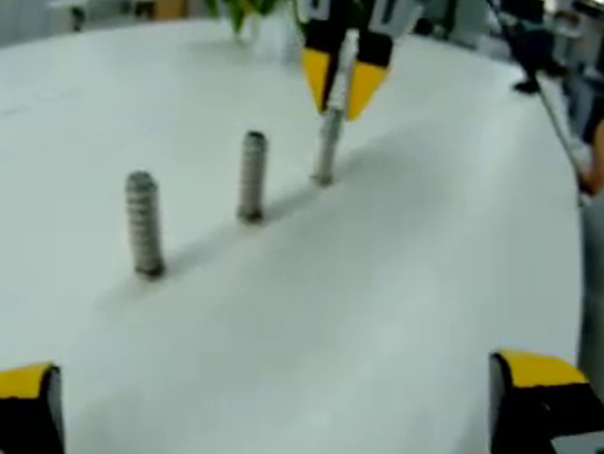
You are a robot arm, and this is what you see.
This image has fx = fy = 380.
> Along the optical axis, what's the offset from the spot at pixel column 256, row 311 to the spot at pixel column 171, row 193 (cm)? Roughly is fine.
7 cm
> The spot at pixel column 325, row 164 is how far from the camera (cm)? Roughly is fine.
29 cm
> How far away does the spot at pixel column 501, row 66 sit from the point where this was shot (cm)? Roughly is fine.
128 cm
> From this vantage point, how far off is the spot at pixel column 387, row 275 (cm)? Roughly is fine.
22 cm
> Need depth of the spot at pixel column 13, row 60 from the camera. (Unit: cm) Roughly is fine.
57 cm
